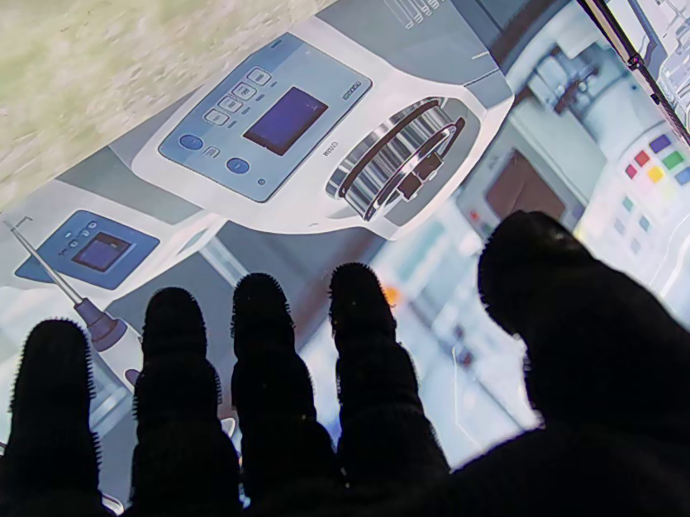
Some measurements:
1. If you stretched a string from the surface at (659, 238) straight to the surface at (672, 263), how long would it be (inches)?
2.5 inches
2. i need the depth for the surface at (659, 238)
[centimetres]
111.3 centimetres
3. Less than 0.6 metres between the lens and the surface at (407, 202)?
no
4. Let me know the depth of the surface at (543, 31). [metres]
1.087 metres
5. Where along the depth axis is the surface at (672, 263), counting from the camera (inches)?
43.8 inches
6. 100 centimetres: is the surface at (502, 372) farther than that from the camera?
no
